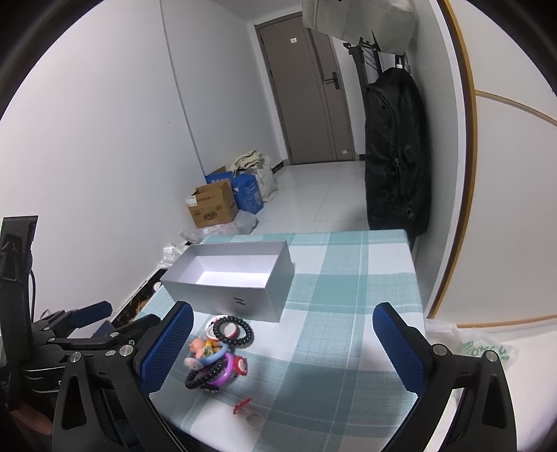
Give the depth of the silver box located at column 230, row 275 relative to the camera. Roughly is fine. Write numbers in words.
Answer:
thirty-six centimetres
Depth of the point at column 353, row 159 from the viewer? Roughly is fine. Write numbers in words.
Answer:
two hundred thirty centimetres
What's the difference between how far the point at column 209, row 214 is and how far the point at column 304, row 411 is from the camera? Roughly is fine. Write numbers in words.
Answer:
one hundred eight centimetres
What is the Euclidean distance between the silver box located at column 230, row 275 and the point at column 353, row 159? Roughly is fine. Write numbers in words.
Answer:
two hundred thirty-seven centimetres
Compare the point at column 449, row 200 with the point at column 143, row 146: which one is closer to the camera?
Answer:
the point at column 449, row 200
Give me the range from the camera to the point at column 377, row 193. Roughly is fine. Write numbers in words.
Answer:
forty-eight centimetres
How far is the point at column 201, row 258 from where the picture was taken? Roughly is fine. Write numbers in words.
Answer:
thirty-seven centimetres
